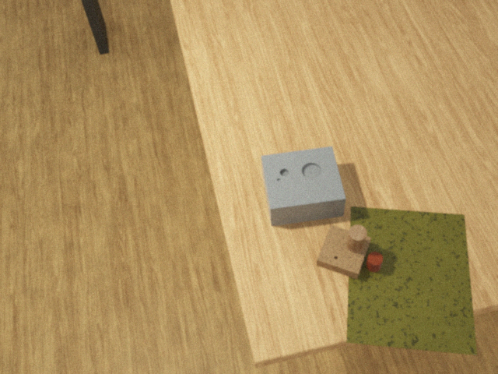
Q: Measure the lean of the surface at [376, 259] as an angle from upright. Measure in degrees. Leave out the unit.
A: 89
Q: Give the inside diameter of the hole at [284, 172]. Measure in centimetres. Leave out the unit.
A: 2
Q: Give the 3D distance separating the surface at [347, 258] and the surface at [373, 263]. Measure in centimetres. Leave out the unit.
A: 5
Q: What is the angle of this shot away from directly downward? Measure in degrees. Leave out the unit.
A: 34
